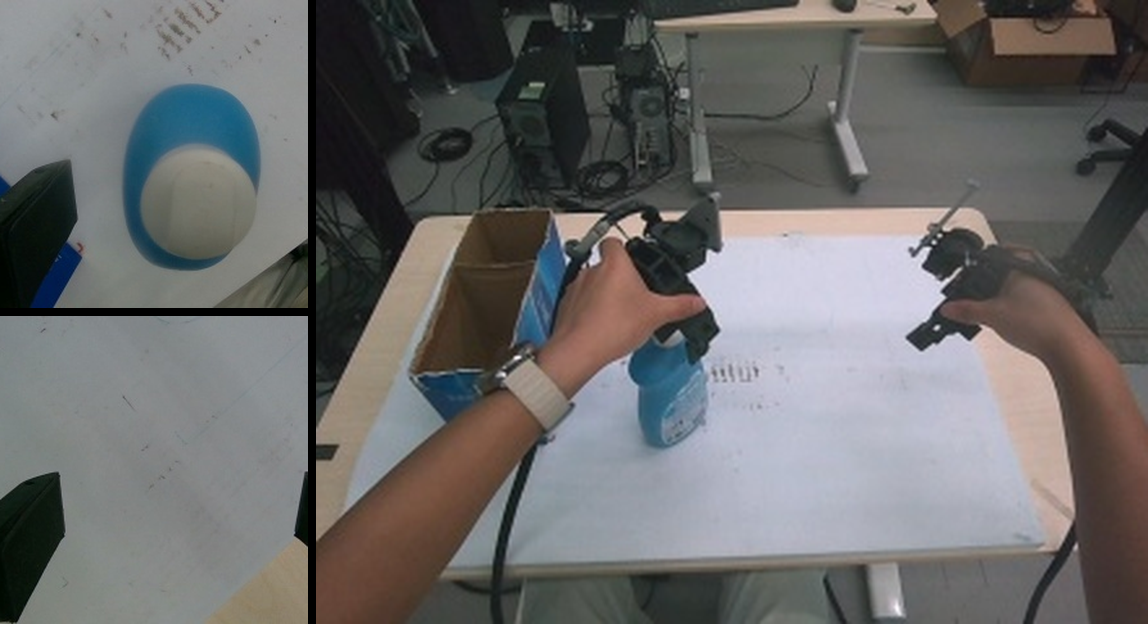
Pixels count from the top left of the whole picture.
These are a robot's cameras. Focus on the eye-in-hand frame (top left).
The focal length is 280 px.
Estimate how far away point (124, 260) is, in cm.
29.0
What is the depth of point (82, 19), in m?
0.243
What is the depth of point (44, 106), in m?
0.259
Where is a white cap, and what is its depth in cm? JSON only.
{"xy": [198, 199], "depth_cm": 7.0}
